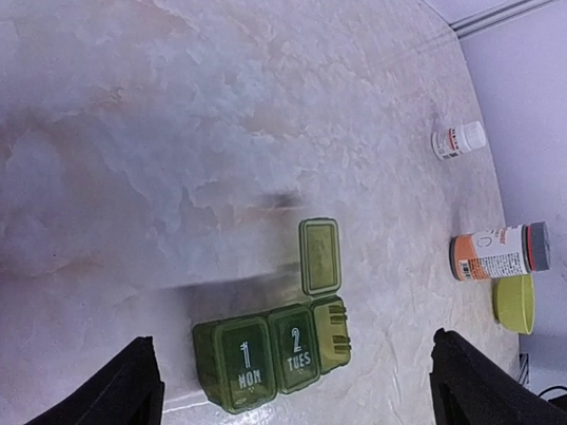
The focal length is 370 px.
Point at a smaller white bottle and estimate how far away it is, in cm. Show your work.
Pixel: (456, 140)
Edge pixels: (454, 126), (462, 153)
Apparent size = √((462 - 454)² + (153 - 126)²) = 28 px
Real size ≈ 3.1 cm
Distance = focal length · real size / apparent size = 370 · 3.1 / 28 = 41.0 cm
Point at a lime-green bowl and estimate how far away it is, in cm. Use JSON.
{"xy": [513, 293], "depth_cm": 44.5}
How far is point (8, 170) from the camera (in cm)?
11.3
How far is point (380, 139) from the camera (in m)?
0.319
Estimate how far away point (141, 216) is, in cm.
15.2
